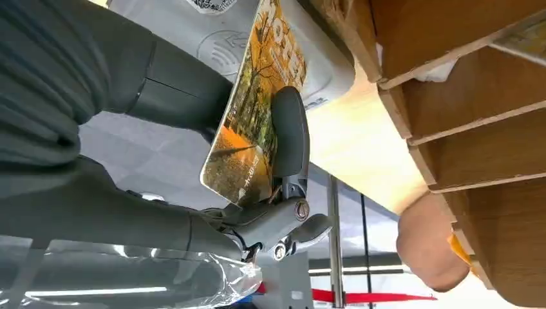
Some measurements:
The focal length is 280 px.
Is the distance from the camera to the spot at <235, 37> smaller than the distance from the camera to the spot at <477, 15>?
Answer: No.
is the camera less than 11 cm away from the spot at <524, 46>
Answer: Yes.
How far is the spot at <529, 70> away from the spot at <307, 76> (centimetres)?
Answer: ~10.7 cm.
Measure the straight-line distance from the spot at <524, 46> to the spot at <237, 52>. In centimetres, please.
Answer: ~12.4 cm.
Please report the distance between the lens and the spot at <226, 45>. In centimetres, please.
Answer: ~15.2 cm.
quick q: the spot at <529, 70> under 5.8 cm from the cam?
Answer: No.
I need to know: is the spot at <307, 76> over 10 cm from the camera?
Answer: Yes.
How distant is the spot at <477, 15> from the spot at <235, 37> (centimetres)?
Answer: ~10.8 cm.
